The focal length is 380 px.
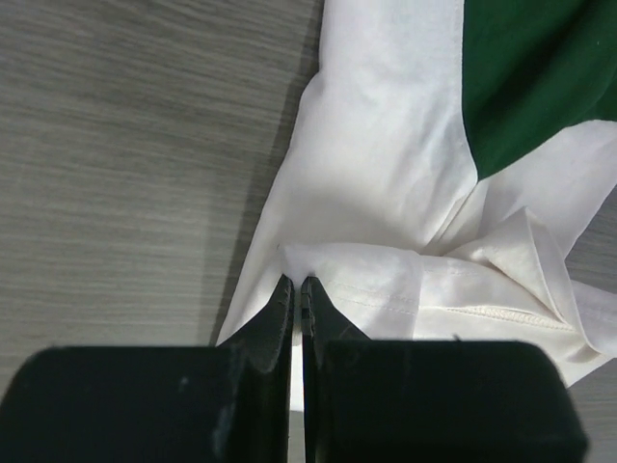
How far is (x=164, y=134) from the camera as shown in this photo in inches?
6.92

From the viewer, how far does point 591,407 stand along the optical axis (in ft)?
1.357

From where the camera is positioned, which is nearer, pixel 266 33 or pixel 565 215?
pixel 266 33

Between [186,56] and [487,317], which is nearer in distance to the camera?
[186,56]

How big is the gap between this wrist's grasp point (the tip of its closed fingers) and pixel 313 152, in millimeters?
72

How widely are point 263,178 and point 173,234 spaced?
5.6 cm

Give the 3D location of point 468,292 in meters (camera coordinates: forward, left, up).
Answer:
(0.202, -0.085, -0.032)

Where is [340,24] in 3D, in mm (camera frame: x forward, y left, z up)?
(167, -14, 93)

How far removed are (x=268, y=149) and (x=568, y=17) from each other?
6.20 inches

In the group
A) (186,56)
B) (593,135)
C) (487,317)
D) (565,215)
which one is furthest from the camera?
(565,215)

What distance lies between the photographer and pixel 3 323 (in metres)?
0.198

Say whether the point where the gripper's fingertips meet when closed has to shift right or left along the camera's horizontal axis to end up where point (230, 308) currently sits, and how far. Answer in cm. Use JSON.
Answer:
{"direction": "left", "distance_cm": 4.4}

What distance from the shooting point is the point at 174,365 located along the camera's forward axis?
0.033 meters

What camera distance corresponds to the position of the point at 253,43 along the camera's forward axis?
0.168 m

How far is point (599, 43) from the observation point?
0.178m

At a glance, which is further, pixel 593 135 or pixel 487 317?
pixel 593 135

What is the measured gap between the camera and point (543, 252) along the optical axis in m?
0.201

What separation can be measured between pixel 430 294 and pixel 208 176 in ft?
0.427

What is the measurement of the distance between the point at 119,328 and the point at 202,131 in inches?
4.91

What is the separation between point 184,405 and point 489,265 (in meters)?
0.216

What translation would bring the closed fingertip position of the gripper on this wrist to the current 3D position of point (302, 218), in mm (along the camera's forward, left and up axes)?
(57, 1, 26)

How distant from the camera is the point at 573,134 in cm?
23.1

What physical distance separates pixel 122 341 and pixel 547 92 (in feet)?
0.872

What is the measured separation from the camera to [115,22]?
152mm

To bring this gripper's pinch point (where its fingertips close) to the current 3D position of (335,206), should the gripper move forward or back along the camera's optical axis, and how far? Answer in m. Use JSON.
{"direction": "forward", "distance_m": 0.058}

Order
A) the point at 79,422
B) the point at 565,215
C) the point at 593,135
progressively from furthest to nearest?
the point at 565,215
the point at 593,135
the point at 79,422

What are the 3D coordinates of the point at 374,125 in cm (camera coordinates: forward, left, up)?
(19.1, -3.3, 5.4)
